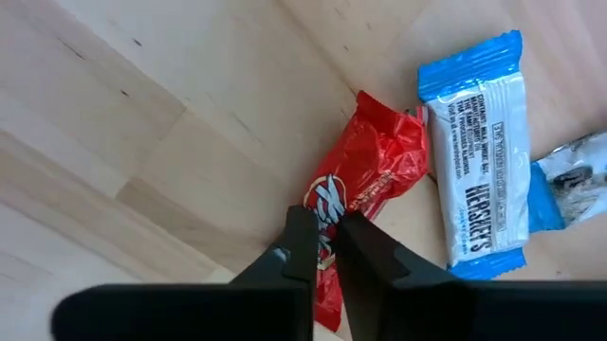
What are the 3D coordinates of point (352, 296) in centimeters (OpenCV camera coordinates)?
(1.4, 3.4, 8.3)

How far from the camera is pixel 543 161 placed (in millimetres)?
112

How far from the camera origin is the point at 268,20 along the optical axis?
0.090 meters

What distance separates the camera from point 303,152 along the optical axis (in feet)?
0.350

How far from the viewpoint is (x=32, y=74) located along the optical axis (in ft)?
0.298

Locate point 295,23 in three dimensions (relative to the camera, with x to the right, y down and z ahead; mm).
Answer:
(-2, -43, 90)

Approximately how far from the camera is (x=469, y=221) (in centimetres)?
11.3

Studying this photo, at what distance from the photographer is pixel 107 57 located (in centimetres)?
9.0

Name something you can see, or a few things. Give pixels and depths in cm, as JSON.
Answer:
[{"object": "red candy", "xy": [365, 185], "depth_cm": 9.2}]

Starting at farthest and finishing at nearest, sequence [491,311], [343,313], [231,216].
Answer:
1. [343,313]
2. [231,216]
3. [491,311]

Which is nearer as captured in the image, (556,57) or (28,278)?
(556,57)

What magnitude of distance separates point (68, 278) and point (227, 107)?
96mm

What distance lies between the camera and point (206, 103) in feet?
0.321

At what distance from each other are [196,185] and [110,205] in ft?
0.106

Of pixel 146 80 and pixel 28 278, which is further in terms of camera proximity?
pixel 28 278

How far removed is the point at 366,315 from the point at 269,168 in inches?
2.23

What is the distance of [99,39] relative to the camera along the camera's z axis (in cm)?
8.8

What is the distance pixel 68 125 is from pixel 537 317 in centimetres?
12.3
